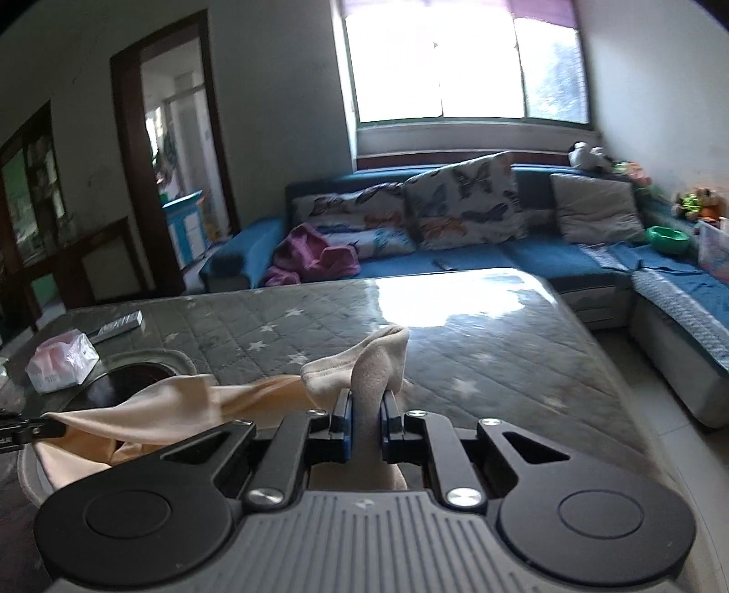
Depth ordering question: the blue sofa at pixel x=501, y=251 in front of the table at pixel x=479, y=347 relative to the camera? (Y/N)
N

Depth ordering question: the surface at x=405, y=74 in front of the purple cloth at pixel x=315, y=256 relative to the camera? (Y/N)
N

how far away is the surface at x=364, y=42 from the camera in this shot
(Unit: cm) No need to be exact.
About 197 cm

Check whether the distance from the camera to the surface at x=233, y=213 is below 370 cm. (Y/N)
Y

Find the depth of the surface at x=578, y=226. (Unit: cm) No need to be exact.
About 155 cm

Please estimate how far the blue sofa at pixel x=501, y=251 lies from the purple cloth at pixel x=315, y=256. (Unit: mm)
About 881 mm

